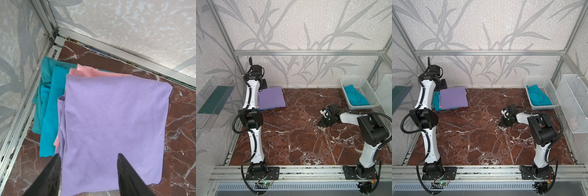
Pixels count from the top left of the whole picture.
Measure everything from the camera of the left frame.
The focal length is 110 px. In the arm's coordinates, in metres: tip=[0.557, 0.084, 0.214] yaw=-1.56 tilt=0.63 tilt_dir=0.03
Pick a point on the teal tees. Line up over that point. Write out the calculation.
Teal tees: at (49, 108)
Spot straight below the gripper: (88, 136)
Gap right in the image ~ -0.084 m
Gap up in the image ~ 0.052 m
Image right, in the arm's axes = (cos(yaw), sin(yaw)) = (cos(-1.56), sin(-1.56)) = (0.011, -1.000)
Image up, in the arm's axes = (-sin(yaw), cos(yaw)) = (1.000, 0.011)
Move = gap right * image right + gap up * image up = -0.084 * (0.011, -1.000) + 0.052 * (1.000, 0.011) = (0.051, 0.085) m
Goal = tip + move = (0.557, 0.084) + (0.051, 0.085) = (0.608, 0.169) m
Length of the move = sqrt(0.051**2 + 0.085**2) = 0.099 m
Lined up to begin with (within 0.02 m)? 0.099 >= 0.02, so no
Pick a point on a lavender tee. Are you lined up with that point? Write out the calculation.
Lavender tee: at (114, 122)
Spot straight below the gripper: (88, 136)
Gap right in the image ~ 0.051 m
Gap up in the image ~ 0.024 m
Image right, in the arm's axes = (cos(yaw), sin(yaw)) = (cos(-1.56), sin(-1.56)) = (0.011, -1.000)
Image up, in the arm's axes = (-sin(yaw), cos(yaw)) = (1.000, 0.011)
Move = gap right * image right + gap up * image up = 0.051 * (0.011, -1.000) + 0.024 * (1.000, 0.011) = (0.025, -0.051) m
Goal = tip + move = (0.557, 0.084) + (0.025, -0.051) = (0.582, 0.033) m
Length of the move = sqrt(0.025**2 + (-0.051)**2) = 0.057 m
Lined up (within 0.02 m)? 0.057 >= 0.02, so no
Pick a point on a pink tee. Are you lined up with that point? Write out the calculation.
Pink tee: at (85, 71)
Spot straight below the gripper: (88, 136)
Gap right in the image ~ -0.006 m
Gap up in the image ~ 0.127 m
Image right, in the arm's axes = (cos(yaw), sin(yaw)) = (cos(-1.56), sin(-1.56)) = (0.011, -1.000)
Image up, in the arm's axes = (-sin(yaw), cos(yaw)) = (1.000, 0.011)
Move = gap right * image right + gap up * image up = -0.006 * (0.011, -1.000) + 0.127 * (1.000, 0.011) = (0.127, 0.007) m
Goal = tip + move = (0.557, 0.084) + (0.127, 0.007) = (0.684, 0.091) m
Length of the move = sqrt(0.127**2 + 0.007**2) = 0.127 m
Lined up (within 0.02 m)? 0.127 >= 0.02, so no
